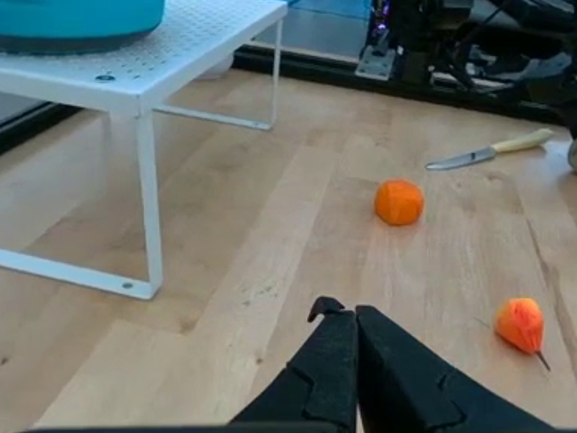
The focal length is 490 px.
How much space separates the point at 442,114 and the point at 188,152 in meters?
0.363

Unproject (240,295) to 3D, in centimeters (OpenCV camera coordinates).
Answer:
(-3.2, 5.3, 32.7)

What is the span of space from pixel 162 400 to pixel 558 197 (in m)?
0.436

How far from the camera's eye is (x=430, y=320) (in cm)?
32.2

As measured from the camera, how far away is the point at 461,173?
52.4cm

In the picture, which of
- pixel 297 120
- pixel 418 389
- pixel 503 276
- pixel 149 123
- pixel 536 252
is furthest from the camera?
pixel 297 120

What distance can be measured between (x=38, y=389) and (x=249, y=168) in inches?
11.25

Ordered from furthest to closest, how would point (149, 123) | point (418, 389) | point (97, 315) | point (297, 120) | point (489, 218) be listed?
point (297, 120) → point (489, 218) → point (97, 315) → point (149, 123) → point (418, 389)

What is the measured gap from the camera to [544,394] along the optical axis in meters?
0.275

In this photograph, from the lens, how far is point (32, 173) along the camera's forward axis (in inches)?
17.40

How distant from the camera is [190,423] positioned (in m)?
0.242

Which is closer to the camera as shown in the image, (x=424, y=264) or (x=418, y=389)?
(x=418, y=389)

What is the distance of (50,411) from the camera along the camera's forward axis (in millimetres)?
242

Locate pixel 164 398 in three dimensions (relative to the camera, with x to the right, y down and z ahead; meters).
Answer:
(-0.065, 0.095, 0.253)

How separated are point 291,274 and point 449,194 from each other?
0.697ft

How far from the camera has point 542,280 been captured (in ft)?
1.213

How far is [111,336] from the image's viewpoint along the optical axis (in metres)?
0.287

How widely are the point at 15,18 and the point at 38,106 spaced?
1.014ft

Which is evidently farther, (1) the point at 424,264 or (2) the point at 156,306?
(1) the point at 424,264

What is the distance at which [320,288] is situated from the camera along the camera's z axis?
34.0 cm

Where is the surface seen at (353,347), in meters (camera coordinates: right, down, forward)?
(0.011, 0.022, 0.082)

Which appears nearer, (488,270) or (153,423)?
(153,423)

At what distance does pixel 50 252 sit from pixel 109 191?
3.55 inches
